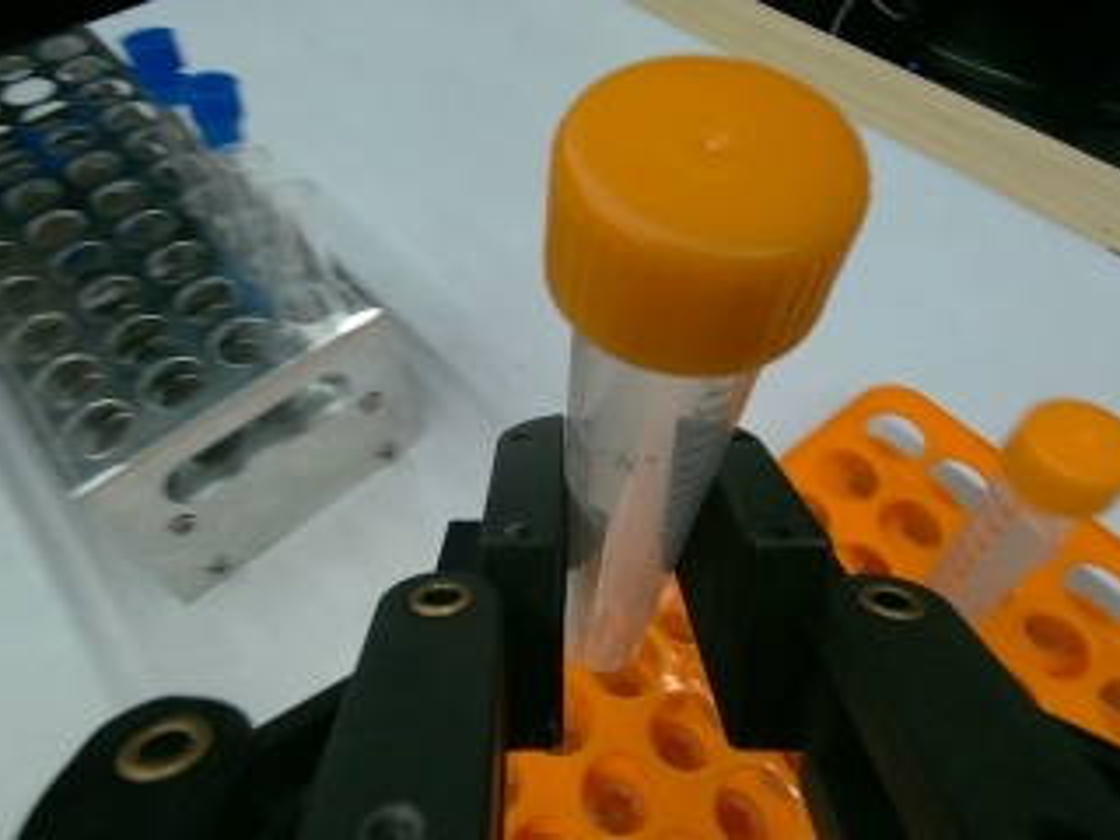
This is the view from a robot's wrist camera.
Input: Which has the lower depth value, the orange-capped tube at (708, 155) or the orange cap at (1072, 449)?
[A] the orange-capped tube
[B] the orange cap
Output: [A] the orange-capped tube
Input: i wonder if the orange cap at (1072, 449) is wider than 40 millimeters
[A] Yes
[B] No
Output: [B] No
